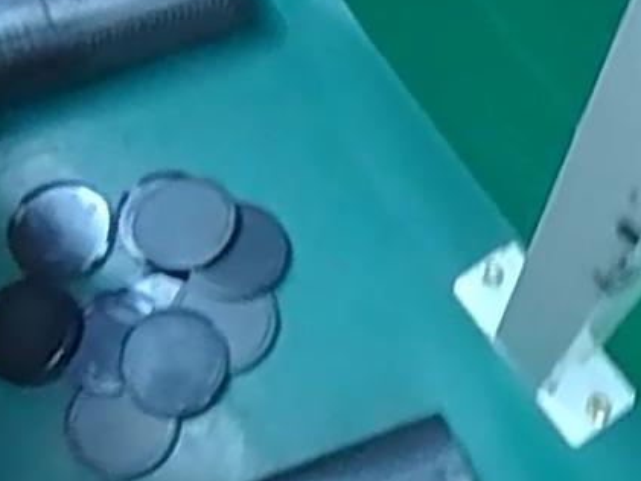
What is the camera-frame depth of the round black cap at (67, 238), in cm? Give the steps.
Edge pixels: (6, 232), (115, 232)
Physical size parallel to the image plane ~ 5.5 cm
Apparent size = 115 - 6 = 109 px
Focal length ~ 1130 px
Depth = focal length * physical size / apparent size = 1130 * 5.5 / 109 = 57.0 cm
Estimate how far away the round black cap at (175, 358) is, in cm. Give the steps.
Edge pixels: (177, 308), (177, 420)
Physical size parallel to the image plane ~ 5.3 cm
Apparent size = 420 - 308 = 112 px
Depth = focal length * physical size / apparent size = 1130 * 5.3 / 112 = 53.5 cm
